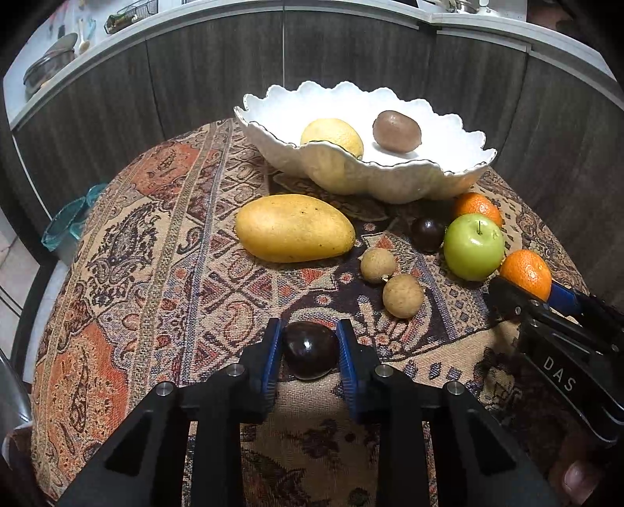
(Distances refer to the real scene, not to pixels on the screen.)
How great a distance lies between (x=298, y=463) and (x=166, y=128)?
0.850 m

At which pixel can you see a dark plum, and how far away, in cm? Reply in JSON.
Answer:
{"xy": [310, 349], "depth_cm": 10.0}

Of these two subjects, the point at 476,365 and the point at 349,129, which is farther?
the point at 349,129

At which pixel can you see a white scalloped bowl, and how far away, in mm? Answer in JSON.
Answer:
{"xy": [394, 183], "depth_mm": 151}

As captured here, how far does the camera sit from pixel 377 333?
0.129 m

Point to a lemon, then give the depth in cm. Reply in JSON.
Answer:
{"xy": [331, 134], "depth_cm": 18.4}

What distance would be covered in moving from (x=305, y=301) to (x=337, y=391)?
57 millimetres

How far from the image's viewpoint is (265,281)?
0.149 meters

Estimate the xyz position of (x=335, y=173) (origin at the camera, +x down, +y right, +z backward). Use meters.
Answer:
(-0.062, 0.017, -0.153)

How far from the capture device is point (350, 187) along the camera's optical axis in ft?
0.551

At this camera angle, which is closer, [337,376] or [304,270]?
[337,376]

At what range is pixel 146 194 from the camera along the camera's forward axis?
0.209 metres

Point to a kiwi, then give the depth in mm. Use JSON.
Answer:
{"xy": [397, 131], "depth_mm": 238}

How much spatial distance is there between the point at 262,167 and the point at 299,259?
0.142m

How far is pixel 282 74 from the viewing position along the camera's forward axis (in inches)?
20.41

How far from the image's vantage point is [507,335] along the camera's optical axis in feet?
0.401

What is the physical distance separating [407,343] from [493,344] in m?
0.068

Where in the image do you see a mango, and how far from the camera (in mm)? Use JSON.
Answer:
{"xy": [294, 228], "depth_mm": 140}

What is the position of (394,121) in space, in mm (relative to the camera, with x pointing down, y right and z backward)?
(-170, 100, -234)

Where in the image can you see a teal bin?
(66, 226)

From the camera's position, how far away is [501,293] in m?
0.119

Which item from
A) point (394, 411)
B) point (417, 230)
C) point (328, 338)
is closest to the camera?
point (394, 411)

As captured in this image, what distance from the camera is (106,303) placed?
12.7 centimetres
